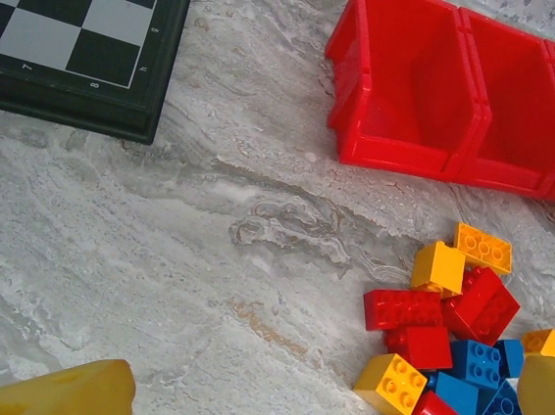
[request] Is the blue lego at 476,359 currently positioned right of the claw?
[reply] Yes
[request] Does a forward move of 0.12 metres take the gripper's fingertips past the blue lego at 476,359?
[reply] No
